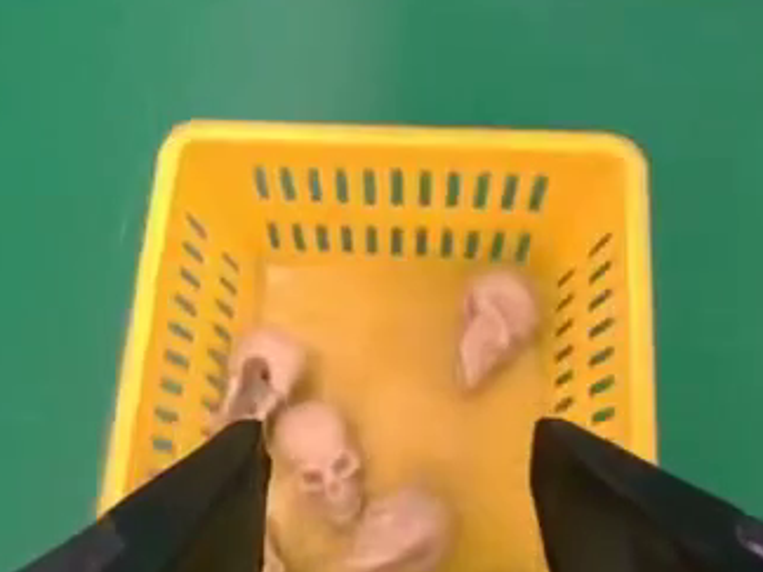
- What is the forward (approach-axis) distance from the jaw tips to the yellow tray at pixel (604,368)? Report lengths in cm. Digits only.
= 6.0
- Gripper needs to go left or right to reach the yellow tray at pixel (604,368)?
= right
